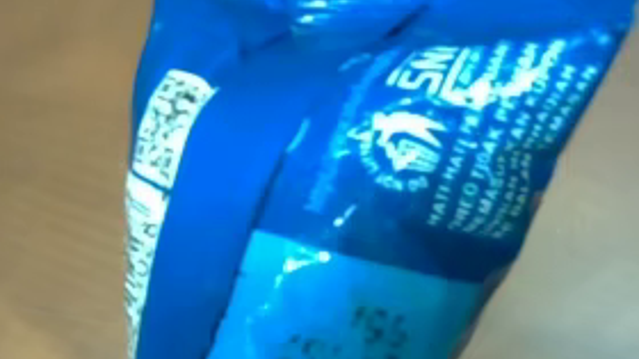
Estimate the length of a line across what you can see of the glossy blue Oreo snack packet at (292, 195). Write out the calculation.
Real span: about 3.8 cm
Opposite edges: (132, 117), (489, 292)
Span in pixels = sqrt((489 - 132)^2 + (292 - 117)^2) = 398 px
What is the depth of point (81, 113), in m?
0.330
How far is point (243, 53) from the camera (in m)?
0.068
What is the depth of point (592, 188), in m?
0.262
